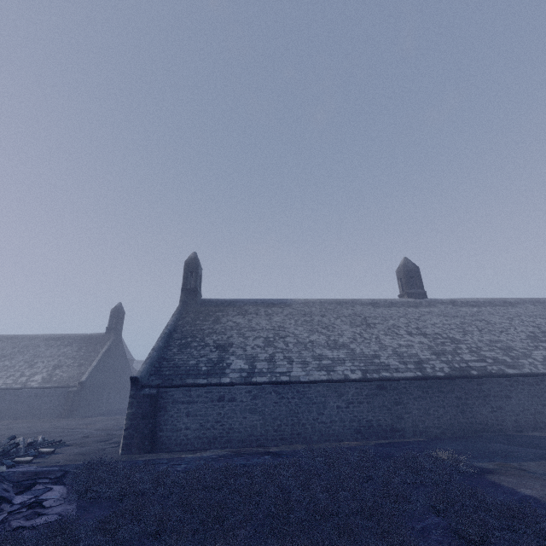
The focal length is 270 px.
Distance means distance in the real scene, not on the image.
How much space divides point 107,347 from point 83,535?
32.2 meters

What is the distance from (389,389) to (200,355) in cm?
1050

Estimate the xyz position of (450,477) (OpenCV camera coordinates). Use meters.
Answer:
(5.04, 5.79, 7.73)

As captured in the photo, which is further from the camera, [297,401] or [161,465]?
[297,401]

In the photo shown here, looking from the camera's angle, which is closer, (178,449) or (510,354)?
(178,449)

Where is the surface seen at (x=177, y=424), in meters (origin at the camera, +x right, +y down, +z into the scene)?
(-4.56, 7.25, 13.08)

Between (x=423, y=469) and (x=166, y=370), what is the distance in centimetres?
1190

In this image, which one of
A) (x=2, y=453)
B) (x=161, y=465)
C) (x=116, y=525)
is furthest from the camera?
(x=2, y=453)

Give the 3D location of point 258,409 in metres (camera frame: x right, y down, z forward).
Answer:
(-0.70, 6.82, 13.59)

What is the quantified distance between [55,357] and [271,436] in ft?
99.7

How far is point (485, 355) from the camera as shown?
16547 mm

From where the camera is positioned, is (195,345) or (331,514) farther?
(195,345)

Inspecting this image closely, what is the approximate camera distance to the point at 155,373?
14.2 metres

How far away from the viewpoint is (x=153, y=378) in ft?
45.5

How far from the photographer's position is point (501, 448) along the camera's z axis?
37.7 ft

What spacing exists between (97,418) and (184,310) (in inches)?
615

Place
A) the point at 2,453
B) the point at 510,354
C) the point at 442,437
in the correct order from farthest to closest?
the point at 510,354 > the point at 442,437 > the point at 2,453

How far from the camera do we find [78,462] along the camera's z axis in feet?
36.7

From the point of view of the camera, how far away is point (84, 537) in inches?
199

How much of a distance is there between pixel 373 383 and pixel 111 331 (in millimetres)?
33087

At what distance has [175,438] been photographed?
12875 mm

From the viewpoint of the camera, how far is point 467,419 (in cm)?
1422

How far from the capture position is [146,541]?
5.27m
